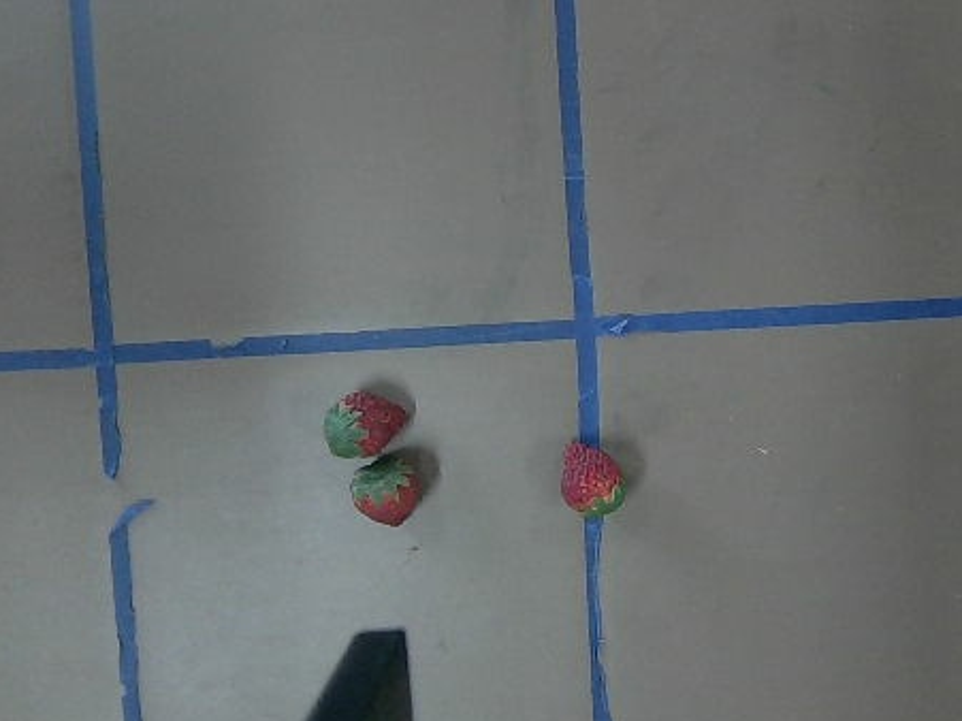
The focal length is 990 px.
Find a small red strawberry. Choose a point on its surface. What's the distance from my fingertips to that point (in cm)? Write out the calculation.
Where the fingertips would meet: at (705, 647), depth ≈ 16.0 cm
Small red strawberry: at (591, 481), depth ≈ 48.3 cm
Ahead = object depth - fingertip depth = 48.3 - 16.0 = 32.3 cm
Right of the fingertips ≈ -3.1 cm
Down from the fingertips ≈ 3.5 cm
Distance = √(ahead² + right² + down²) = √(32.3² + (-3.1)² + 3.5²) = 32.6 cm
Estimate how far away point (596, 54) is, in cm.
49.8
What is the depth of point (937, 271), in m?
0.506
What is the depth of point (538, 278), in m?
0.504
